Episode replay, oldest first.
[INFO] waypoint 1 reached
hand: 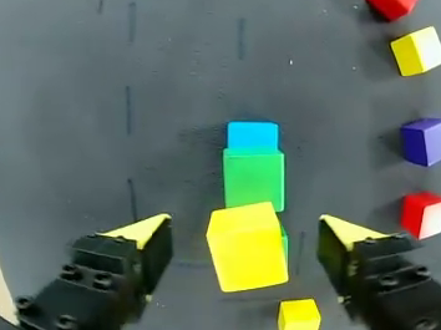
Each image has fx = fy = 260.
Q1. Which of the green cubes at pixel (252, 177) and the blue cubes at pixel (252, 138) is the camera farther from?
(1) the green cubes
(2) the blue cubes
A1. (2) the blue cubes

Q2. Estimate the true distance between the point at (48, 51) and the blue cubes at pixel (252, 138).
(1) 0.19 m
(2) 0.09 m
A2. (1) 0.19 m

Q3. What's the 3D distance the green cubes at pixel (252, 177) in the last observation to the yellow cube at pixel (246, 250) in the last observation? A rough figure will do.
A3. 0.04 m

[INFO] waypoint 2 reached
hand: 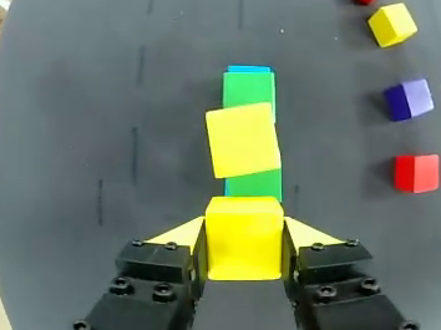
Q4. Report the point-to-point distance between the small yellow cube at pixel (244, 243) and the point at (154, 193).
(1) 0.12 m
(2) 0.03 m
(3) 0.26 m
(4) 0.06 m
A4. (1) 0.12 m

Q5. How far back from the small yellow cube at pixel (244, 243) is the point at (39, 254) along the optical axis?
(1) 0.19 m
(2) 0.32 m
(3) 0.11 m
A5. (3) 0.11 m

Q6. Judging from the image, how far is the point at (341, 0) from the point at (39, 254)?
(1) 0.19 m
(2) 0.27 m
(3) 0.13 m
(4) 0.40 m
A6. (4) 0.40 m

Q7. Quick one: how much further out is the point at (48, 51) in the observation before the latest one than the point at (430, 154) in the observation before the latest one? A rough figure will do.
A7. 0.03 m

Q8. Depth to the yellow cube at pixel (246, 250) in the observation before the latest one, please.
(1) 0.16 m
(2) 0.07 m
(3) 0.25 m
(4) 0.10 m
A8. (4) 0.10 m

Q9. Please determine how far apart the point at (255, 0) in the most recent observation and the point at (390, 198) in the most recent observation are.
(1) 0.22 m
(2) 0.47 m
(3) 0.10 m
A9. (1) 0.22 m

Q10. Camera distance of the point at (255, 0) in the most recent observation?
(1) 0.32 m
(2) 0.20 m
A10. (2) 0.20 m

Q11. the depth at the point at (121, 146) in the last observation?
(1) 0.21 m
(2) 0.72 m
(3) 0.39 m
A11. (1) 0.21 m

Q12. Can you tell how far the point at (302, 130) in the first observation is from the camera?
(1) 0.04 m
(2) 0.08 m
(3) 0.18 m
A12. (3) 0.18 m

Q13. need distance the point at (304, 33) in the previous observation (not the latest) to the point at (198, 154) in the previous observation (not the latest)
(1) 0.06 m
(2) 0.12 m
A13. (2) 0.12 m

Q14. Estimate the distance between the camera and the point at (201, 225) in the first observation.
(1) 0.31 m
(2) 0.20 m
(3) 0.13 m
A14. (2) 0.20 m

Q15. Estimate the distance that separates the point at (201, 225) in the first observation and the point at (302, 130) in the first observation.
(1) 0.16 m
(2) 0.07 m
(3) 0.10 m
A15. (3) 0.10 m

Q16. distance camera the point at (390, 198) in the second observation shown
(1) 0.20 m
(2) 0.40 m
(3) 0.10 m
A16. (1) 0.20 m

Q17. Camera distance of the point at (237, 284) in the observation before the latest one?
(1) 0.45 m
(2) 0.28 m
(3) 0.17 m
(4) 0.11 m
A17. (4) 0.11 m

